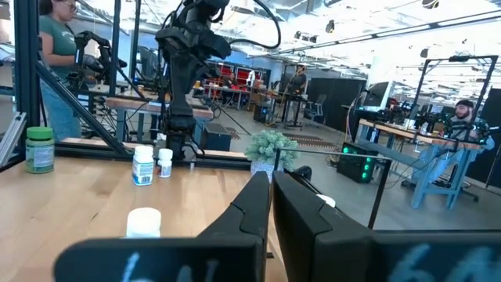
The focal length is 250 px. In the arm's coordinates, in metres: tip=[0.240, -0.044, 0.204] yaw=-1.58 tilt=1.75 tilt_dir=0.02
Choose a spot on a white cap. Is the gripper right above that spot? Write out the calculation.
White cap: pixel (144, 221)
Going straight down, the gripper lands: below the image
Error right in the image ~ -0.117 m
Error up in the image ~ 0.177 m
Image right, in the arm's axes = (cos(yaw), sin(yaw)) = (cos(-1.58), sin(-1.58)) = (-0.009, -1.000)
Image up, in the arm's axes = (-sin(yaw), cos(yaw)) = (1.000, -0.009)
Move = error right * image right + error up * image up = -0.117 * (-0.009, -1.000) + 0.177 * (1.000, -0.009) = (0.178, 0.115) m
Goal = tip + move = (0.240, -0.044) + (0.178, 0.115) = (0.418, 0.071) m
Length of the move = sqrt(0.178**2 + 0.115**2) = 0.212 m
Lined up (within 0.02 m)? 0.212 >= 0.02, so no
